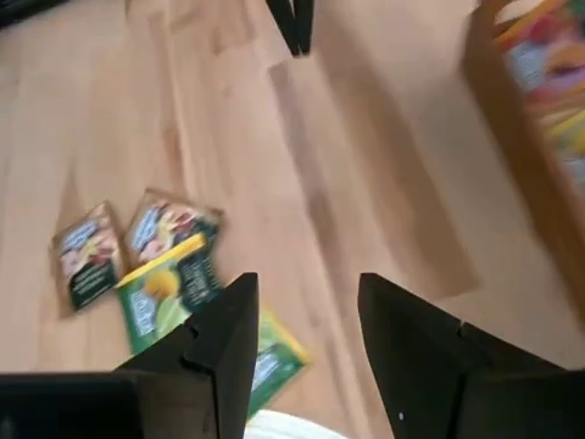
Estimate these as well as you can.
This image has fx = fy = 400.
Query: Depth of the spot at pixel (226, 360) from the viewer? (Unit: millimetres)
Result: Somewhere near 64 mm.
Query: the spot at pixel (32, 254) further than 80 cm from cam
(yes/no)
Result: no
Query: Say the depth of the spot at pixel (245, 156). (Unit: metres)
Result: Roughly 0.312 m from the viewpoint.
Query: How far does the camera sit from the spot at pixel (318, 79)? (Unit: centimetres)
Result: That's 32.7 cm.
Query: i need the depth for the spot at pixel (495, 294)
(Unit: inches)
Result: Depth: 9.2 in.
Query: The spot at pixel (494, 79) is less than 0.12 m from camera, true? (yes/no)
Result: no
